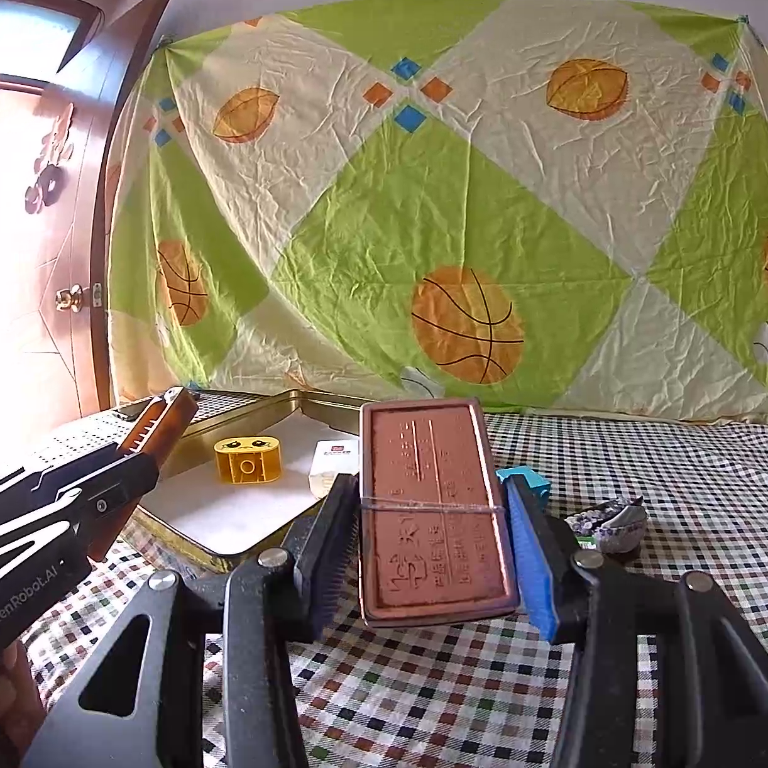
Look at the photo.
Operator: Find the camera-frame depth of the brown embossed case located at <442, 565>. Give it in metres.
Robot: 0.096 m
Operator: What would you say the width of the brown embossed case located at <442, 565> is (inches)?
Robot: 1.6 in
